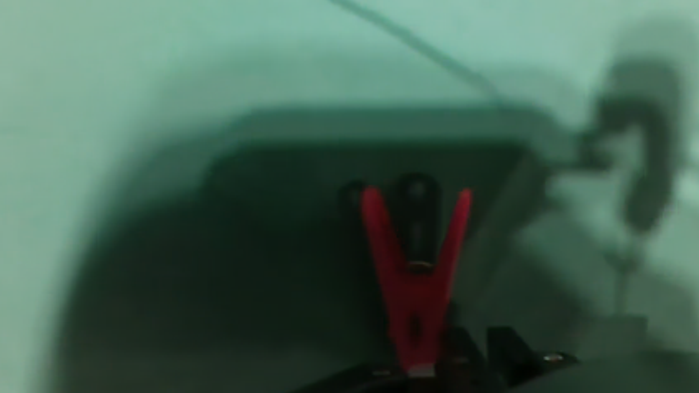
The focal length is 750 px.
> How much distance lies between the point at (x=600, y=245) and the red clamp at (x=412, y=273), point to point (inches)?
approximately 2.6 in
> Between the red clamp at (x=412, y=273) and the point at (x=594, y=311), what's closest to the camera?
the red clamp at (x=412, y=273)
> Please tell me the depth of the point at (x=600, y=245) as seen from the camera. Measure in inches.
approximately 8.9 in
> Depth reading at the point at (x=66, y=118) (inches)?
approximately 8.0 in
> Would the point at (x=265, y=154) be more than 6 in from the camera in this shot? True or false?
true
